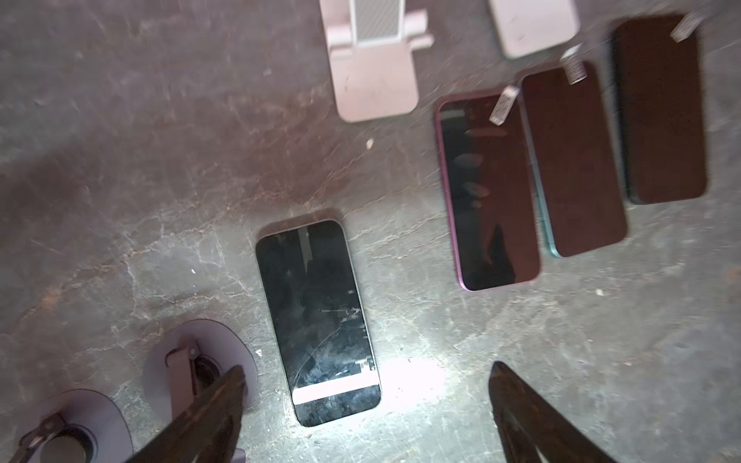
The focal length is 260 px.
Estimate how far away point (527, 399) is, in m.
0.07
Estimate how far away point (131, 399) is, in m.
0.20
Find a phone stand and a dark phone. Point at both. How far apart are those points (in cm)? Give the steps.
Phone stand: at (374, 78), depth ≈ 20.9 cm
Dark phone: at (580, 200), depth ≈ 21.8 cm
Difference in the image plane ≈ 19.5 cm
Depth difference = 21.8 − 20.9 = 0.9 cm
Distance = √(difference in the image plane² + depth difference²) = √(19.5² + 0.9²) = 19.5 cm
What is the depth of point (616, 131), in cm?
22.8
